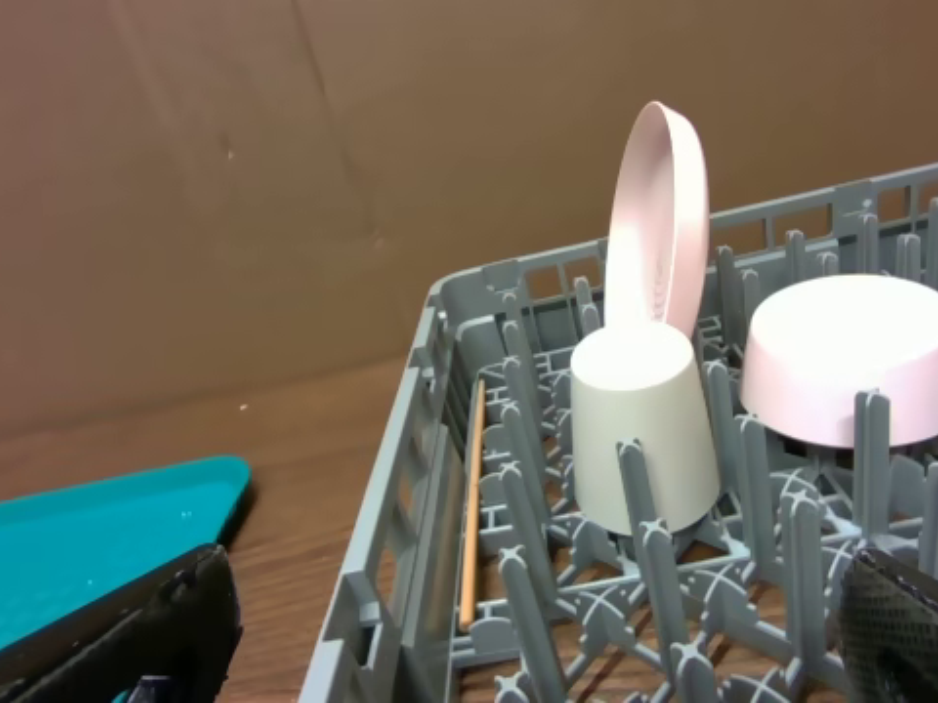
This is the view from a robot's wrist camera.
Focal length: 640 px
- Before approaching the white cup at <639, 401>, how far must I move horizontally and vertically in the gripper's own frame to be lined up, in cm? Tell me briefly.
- Go 4.4 cm right and 6.3 cm down.
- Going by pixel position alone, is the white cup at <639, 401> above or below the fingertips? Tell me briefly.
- In the picture, the white cup at <639, 401> is above the fingertips.
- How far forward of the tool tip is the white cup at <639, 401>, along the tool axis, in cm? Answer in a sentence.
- Projected onto the approach axis, the distance from the fingertips to the white cup at <639, 401> comes to 16.8 cm.
